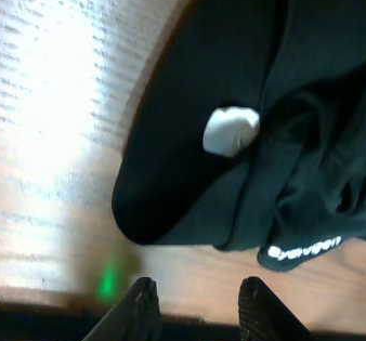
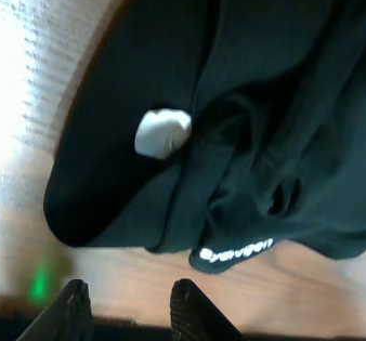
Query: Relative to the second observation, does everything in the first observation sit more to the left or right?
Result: Right
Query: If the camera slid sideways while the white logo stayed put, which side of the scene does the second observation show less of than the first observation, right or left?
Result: Left
